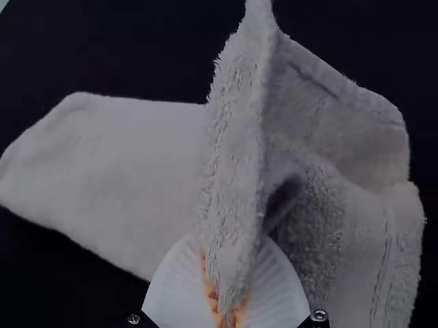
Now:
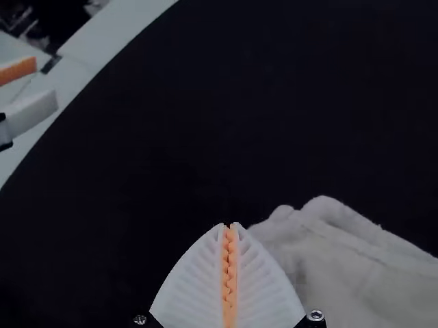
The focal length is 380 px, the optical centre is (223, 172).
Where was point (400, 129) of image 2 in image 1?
[135, 26]
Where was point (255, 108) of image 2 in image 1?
[46, 57]
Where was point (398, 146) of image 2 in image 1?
[131, 38]
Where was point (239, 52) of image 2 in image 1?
[42, 24]
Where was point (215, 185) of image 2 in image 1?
[23, 117]
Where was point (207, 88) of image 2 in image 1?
[21, 58]
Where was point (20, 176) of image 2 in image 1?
out of view
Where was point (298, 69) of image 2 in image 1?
[74, 18]
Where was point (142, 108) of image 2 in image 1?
out of view
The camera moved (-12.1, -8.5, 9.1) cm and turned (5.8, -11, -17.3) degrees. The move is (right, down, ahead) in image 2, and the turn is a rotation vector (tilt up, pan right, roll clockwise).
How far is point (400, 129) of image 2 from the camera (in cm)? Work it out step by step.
Same point in image 1: (135, 26)
Lens distortion: too large to triangulate
Depth by eye ≈ 26.9 cm
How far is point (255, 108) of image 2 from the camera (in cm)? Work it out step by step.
Same point in image 1: (46, 57)
Lens distortion: too large to triangulate
Depth by eye ≈ 34.0 cm
